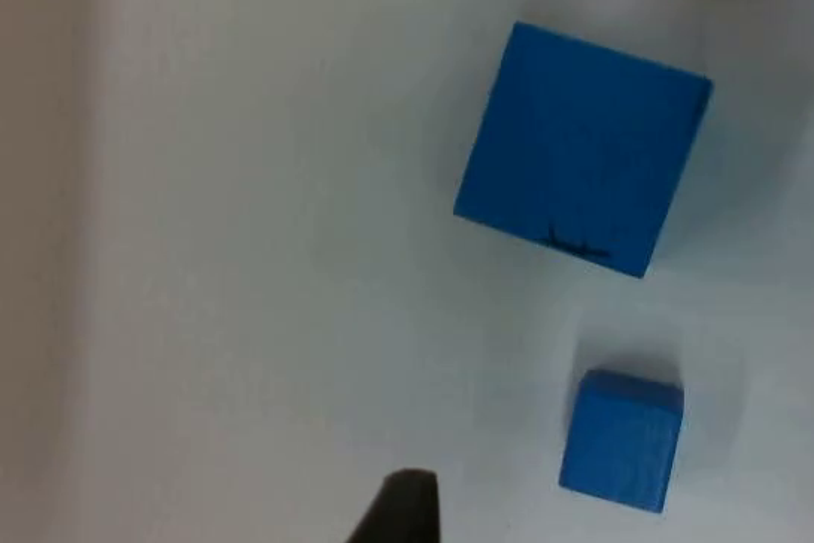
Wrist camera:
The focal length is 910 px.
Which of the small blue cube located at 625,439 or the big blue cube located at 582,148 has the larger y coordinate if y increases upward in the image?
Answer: the big blue cube
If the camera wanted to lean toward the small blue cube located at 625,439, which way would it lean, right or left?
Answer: right
